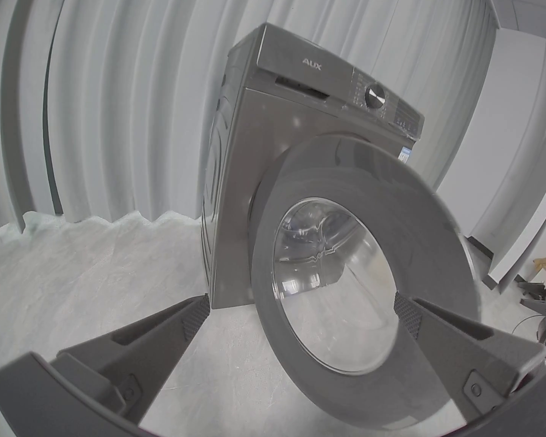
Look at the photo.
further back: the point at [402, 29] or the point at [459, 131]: The point at [459, 131]
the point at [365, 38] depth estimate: 72.3 cm
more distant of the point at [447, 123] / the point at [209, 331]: The point at [447, 123]
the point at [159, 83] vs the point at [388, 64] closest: The point at [159, 83]
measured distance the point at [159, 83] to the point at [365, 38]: 104.5 cm
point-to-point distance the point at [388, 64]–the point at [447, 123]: 120.0 cm
